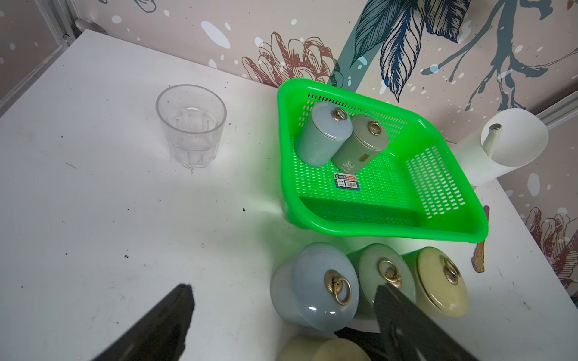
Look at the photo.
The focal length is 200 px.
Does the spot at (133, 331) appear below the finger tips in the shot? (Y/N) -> Y.
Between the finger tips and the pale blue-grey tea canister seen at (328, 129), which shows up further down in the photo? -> The finger tips are further down in the photo.
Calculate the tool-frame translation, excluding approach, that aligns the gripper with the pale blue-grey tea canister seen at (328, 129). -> That's 6.7 centimetres right and 0.6 centimetres up.
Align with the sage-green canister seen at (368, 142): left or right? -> From what I can see, right.
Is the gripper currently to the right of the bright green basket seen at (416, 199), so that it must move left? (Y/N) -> N
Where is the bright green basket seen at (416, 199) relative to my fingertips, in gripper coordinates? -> Move the gripper 27.8 centimetres right, 14.7 centimetres down and 29.9 centimetres forward.
